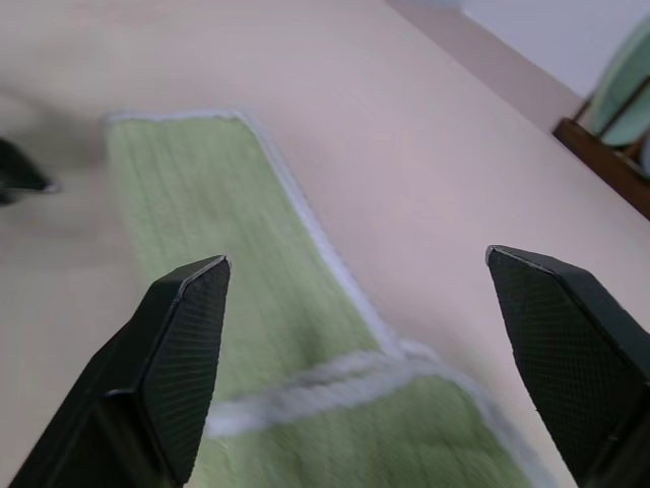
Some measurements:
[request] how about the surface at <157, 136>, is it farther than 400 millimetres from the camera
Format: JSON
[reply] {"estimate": false}
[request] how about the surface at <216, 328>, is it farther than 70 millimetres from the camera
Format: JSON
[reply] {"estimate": true}
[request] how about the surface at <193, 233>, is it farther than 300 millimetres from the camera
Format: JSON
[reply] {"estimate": false}
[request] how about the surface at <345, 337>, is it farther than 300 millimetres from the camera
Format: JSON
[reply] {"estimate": false}
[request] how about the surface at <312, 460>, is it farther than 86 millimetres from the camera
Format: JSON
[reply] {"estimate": true}
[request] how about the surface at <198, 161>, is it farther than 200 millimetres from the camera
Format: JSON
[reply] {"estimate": true}
